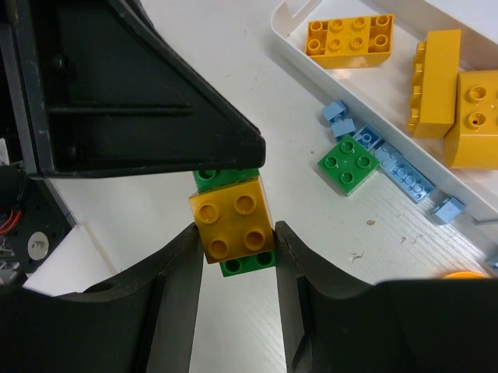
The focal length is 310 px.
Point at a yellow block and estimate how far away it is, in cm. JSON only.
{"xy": [436, 57], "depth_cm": 19.5}
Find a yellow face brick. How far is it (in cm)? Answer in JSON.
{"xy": [230, 214], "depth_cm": 13.2}
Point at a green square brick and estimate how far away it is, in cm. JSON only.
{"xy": [208, 179], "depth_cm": 14.0}
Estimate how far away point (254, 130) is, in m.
0.13
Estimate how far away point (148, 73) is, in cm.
11.3
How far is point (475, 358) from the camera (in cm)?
2.9
